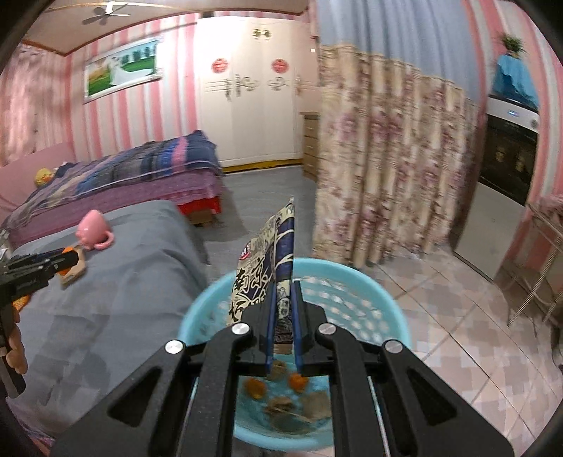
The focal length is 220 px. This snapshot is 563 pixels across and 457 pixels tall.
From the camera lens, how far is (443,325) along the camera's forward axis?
0.664 m

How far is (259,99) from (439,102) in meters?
2.199

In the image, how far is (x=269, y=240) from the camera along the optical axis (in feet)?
0.505

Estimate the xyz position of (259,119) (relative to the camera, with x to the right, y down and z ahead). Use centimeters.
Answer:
(-27.9, -138.5, 243.2)

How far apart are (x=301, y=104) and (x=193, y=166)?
201.7cm

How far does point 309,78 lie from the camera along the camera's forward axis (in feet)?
7.708

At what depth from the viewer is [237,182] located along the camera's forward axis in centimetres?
225.9

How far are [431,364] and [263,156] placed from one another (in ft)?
8.885

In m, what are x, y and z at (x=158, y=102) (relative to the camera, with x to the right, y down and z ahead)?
(-1.740, -1.816, 2.301)

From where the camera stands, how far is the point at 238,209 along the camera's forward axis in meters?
1.681

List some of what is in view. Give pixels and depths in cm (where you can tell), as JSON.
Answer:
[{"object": "printed snack bag", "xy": [272, 260], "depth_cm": 13.6}, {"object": "blue perforated basket", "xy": [380, 302], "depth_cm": 24.1}, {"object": "tiled floor", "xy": [457, 344]}]

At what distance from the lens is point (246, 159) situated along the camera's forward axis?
8.595 feet

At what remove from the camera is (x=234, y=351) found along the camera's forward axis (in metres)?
0.065

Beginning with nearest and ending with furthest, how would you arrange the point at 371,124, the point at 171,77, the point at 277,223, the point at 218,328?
the point at 277,223 < the point at 218,328 < the point at 371,124 < the point at 171,77

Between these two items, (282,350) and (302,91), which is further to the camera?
(302,91)

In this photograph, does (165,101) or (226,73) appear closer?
(226,73)

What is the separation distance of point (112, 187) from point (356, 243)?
1402 millimetres

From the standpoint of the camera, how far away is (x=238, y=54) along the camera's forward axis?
6.317 ft
